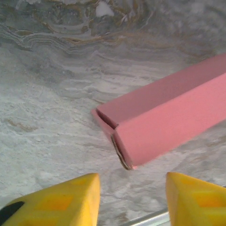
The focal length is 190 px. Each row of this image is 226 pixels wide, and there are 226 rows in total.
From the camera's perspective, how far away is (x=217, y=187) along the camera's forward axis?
0.068 m

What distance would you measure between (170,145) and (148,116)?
0.022 m

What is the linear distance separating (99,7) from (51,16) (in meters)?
0.057

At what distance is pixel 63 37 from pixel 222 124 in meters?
0.264

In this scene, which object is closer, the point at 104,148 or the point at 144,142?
the point at 144,142

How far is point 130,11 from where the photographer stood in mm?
231

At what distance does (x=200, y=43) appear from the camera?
0.256m

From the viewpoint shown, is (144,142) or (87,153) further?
(87,153)

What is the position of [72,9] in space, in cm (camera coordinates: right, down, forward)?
(-4.6, -12.0, 21.7)

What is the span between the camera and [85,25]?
0.222 m

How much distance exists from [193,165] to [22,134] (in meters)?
0.246

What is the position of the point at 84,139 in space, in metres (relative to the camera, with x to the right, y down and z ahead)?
(-0.035, 0.033, 0.241)

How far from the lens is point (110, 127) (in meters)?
0.126

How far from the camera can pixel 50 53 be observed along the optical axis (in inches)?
8.62

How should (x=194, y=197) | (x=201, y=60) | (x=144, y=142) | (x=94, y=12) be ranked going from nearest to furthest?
(x=194, y=197), (x=144, y=142), (x=94, y=12), (x=201, y=60)

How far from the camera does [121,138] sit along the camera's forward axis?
107 mm

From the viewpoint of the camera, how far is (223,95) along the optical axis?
0.120m
